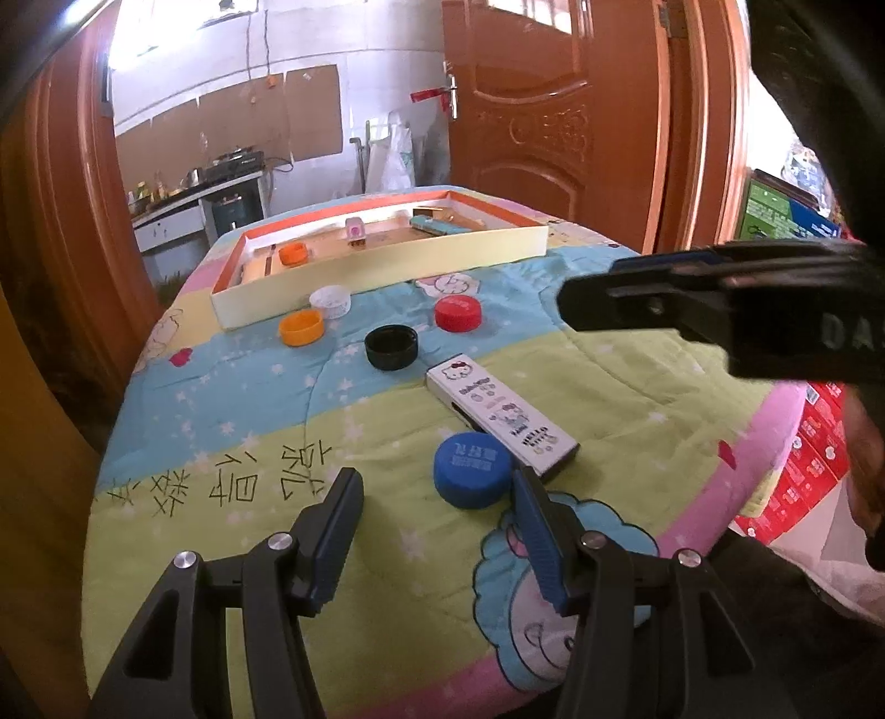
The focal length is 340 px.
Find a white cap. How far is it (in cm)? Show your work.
Location: (331, 302)
Opposite edges: (310, 306), (351, 298)
Span in the image = sqrt((351 - 310)^2 + (306 - 298)^2) = 42 px
Physical span ≈ 2.9 cm
Depth = focal length * physical span / span in the image = 340 * 2.9 / 42 = 23.5 cm
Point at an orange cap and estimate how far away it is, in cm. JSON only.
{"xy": [302, 328], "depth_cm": 20.8}
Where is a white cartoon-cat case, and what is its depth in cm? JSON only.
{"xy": [498, 415], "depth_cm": 14.2}
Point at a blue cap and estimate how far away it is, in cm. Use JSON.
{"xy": [473, 476], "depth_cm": 11.7}
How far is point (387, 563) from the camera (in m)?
0.104
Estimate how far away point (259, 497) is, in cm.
12.2
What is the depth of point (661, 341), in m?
0.196
